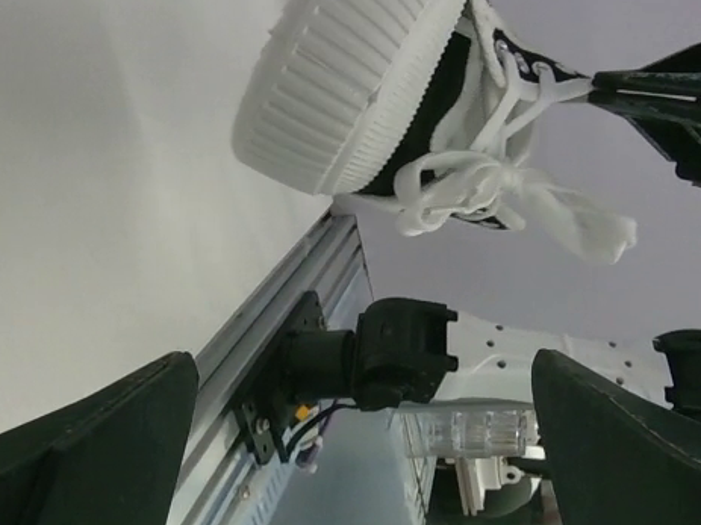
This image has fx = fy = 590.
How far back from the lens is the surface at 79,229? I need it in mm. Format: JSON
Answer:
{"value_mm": 319}
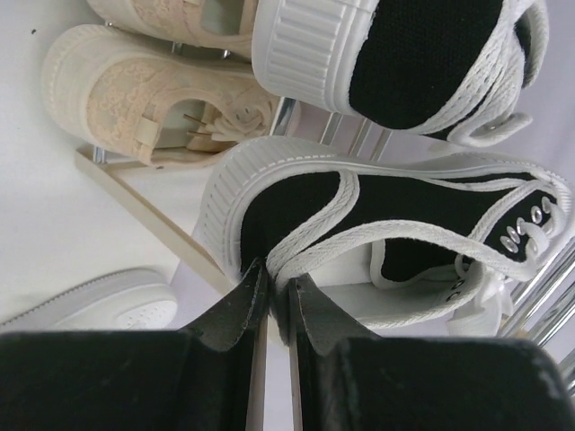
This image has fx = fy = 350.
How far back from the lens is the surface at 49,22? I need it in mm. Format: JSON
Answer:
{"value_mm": 239}
